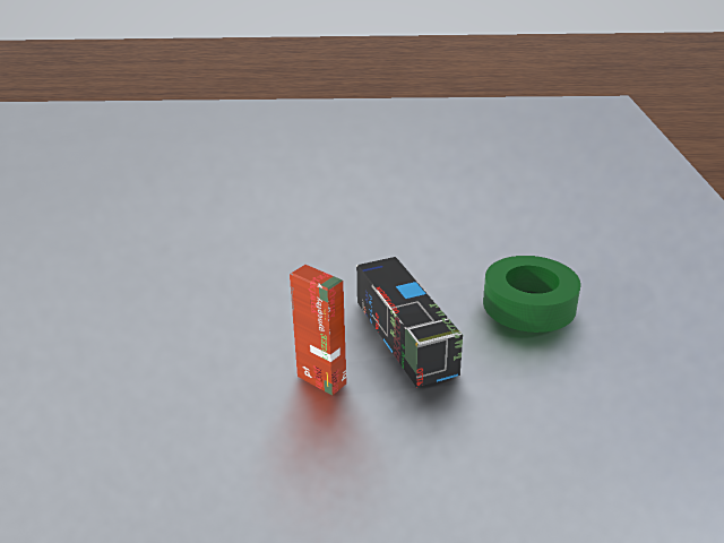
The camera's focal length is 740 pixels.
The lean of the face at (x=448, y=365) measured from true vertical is 0°.
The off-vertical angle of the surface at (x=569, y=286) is 90°.
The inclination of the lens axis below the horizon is 32°.
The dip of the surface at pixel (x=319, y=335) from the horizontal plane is 90°.
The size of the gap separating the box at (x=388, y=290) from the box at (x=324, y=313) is 0.033 meters.
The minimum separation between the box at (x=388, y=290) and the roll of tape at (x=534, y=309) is 0.043 meters.
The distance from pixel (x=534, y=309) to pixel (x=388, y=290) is 0.085 meters.
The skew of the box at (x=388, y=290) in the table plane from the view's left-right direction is 69°.
